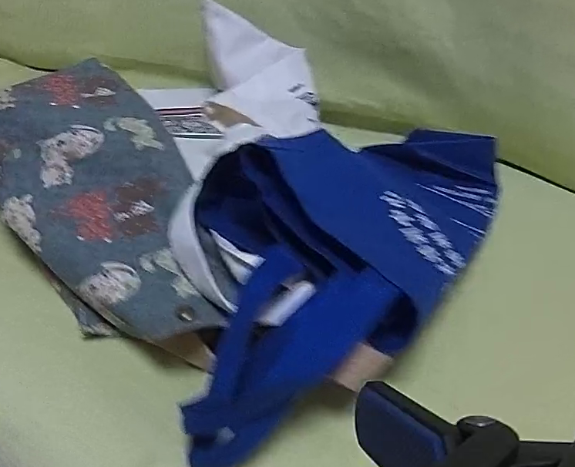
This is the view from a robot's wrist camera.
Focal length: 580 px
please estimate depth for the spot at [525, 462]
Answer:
about 9.0 centimetres
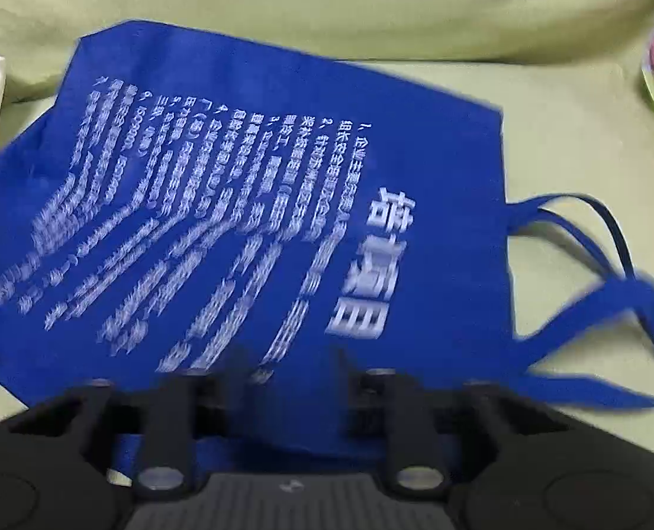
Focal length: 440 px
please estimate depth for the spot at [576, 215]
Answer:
about 33.4 centimetres
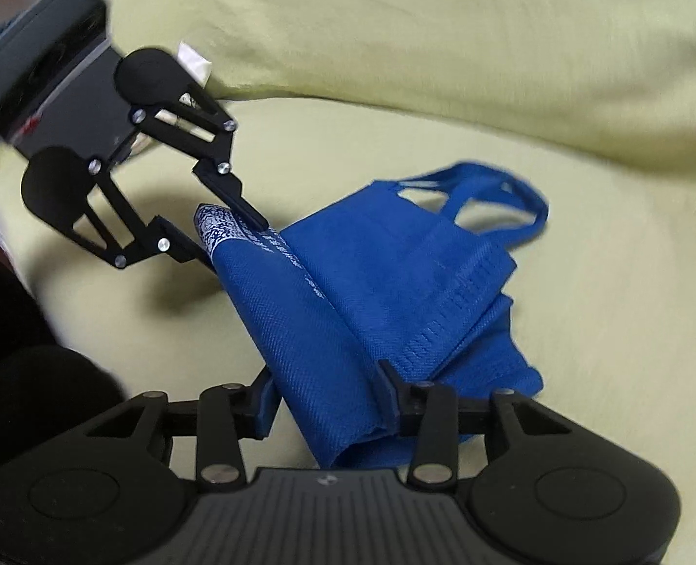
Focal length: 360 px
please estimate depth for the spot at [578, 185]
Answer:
about 35.2 centimetres
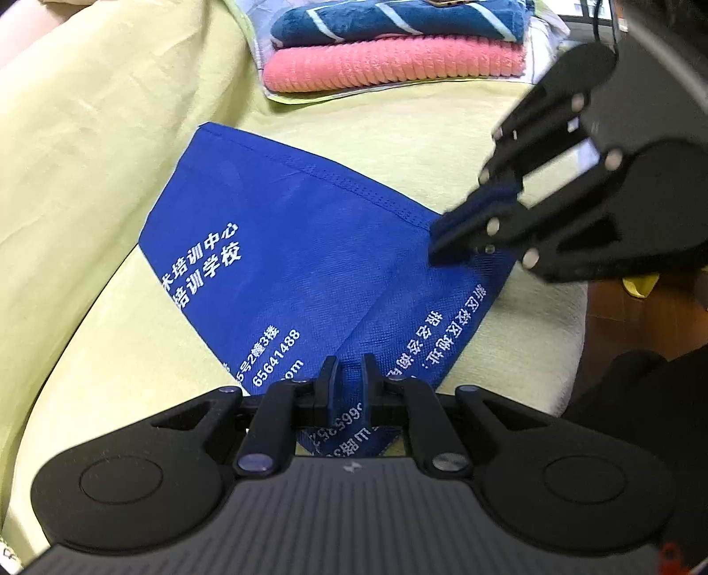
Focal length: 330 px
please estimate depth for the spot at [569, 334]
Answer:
about 16.4 centimetres
